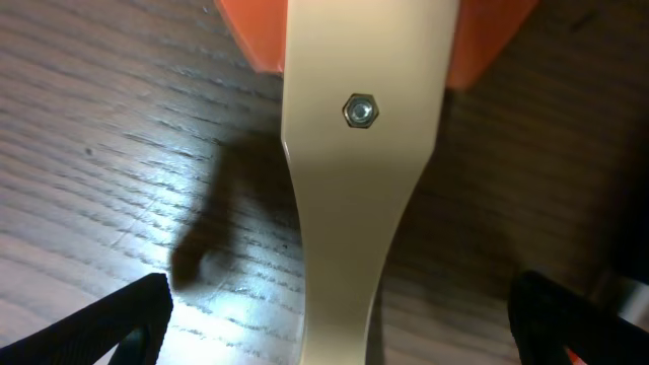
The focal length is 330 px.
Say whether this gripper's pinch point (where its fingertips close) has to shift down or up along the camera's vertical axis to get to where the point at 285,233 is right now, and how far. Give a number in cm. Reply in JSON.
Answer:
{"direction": "up", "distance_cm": 1.9}

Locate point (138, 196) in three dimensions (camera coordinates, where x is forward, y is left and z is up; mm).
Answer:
(95, 53, -4)

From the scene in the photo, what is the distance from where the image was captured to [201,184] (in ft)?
0.307

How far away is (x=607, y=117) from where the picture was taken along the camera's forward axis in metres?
0.086

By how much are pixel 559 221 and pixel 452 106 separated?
4.6 cm

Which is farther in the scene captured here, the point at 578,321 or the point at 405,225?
the point at 405,225

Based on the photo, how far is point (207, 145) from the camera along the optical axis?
0.090 m

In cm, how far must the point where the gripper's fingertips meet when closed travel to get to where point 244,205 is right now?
3.5

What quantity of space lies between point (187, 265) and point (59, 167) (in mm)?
46

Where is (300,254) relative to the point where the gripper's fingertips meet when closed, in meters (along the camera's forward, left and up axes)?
(0.004, 0.006, 0.013)

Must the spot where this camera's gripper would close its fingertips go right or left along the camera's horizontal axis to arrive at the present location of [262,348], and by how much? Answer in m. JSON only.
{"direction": "left", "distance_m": 0.019}

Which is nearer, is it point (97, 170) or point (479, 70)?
point (479, 70)

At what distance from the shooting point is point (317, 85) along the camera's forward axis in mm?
69

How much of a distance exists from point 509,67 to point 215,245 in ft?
0.310

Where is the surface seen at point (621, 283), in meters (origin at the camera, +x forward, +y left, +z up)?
(0.090, -0.083, -0.028)

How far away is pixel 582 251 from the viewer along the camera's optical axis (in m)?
0.096

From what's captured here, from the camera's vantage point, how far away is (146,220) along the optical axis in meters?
0.097

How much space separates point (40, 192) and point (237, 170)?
0.196 ft

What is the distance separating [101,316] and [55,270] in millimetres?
52

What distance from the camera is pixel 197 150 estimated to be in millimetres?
91

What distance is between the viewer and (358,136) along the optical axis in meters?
0.071

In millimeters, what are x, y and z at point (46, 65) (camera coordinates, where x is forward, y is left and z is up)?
(86, 73, 31)

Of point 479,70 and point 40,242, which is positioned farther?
point 40,242

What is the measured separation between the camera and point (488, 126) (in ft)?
0.286
